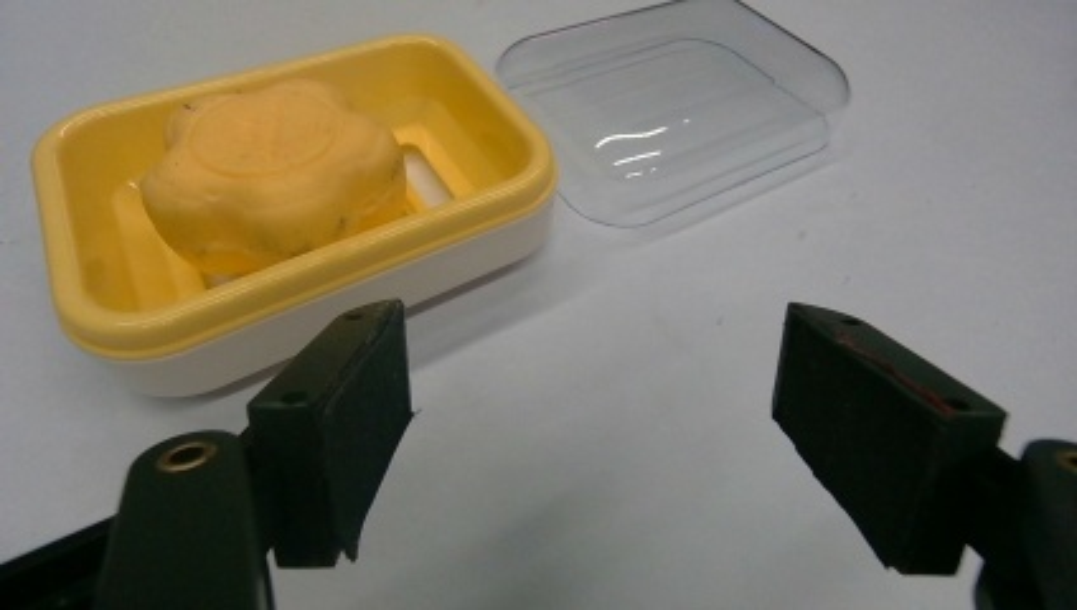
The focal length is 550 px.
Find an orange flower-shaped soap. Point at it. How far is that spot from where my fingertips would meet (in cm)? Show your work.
Where the fingertips would meet: pixel (585, 342), depth ≈ 11.4 cm
Orange flower-shaped soap: pixel (273, 158), depth ≈ 13.6 cm
Forward = object depth - fingertip depth = 13.6 - 11.4 = 2.2 cm
Right of the fingertips ≈ -7.6 cm
Down from the fingertips ≈ -4.4 cm
Distance = sqrt(forward^2 + right^2 + down^2) = sqrt(2.2^2 + (-7.6)^2 + (-4.4)^2) = 9.1 cm
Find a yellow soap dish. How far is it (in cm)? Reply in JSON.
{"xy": [496, 128], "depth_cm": 17.6}
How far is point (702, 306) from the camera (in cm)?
17.6
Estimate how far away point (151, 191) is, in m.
0.132
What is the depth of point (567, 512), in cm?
13.6
